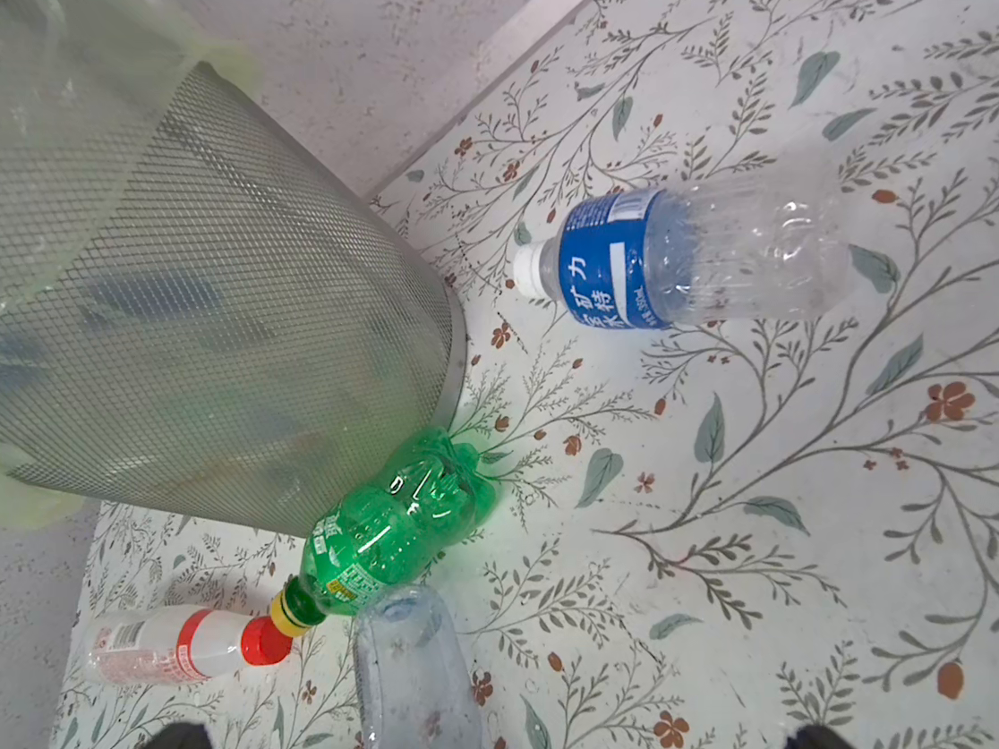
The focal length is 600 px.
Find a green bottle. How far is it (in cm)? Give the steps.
Location: (426, 501)
Edge pixels: (342, 500), (413, 578)
Size in the image = √((413 - 342)² + (578 - 500)²) = 105 px
Physical size ≈ 5.8 cm
Depth = focal length × physical size / size in the image = 600 × 5.8 / 105 = 33.1 cm
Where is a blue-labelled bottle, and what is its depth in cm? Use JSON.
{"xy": [700, 251], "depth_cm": 26.9}
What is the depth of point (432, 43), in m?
0.527
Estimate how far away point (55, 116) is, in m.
0.213
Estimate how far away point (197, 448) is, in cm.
31.0
